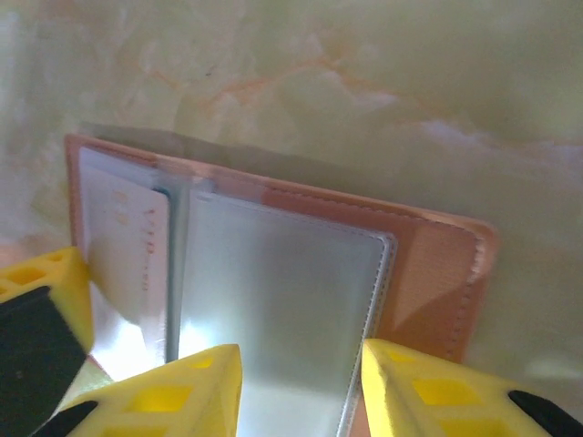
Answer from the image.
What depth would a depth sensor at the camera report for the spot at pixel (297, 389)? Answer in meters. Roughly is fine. 0.11
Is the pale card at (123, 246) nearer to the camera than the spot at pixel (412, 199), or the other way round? spot at pixel (412, 199)
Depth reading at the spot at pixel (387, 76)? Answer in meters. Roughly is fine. 0.09
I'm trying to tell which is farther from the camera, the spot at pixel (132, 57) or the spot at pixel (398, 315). spot at pixel (132, 57)
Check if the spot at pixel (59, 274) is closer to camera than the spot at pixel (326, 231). No.
